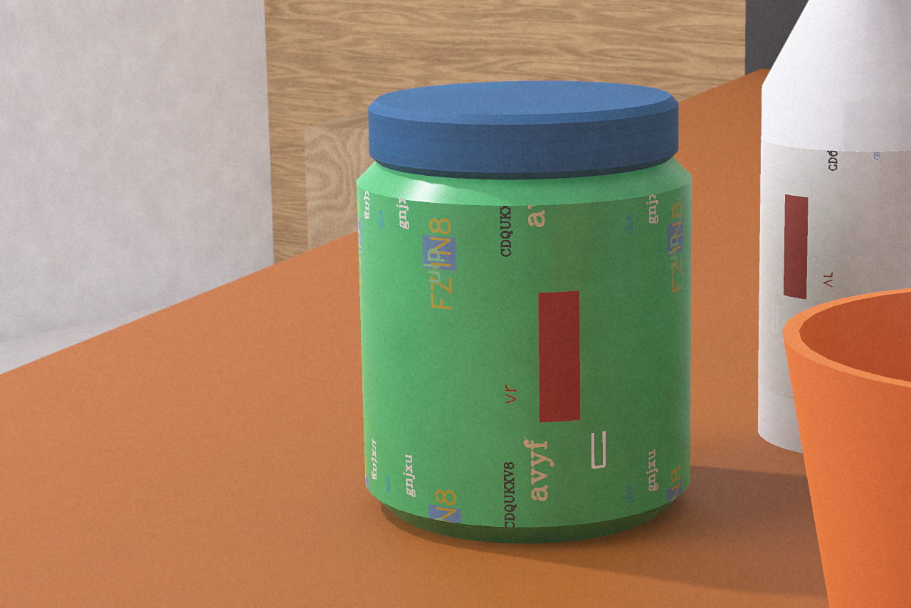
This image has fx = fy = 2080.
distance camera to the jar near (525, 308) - 47.5 cm
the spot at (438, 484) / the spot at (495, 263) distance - 5.6 cm
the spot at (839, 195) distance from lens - 54.2 cm
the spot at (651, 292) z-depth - 48.6 cm
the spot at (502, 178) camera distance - 47.4 cm
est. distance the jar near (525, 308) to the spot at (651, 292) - 3.2 cm
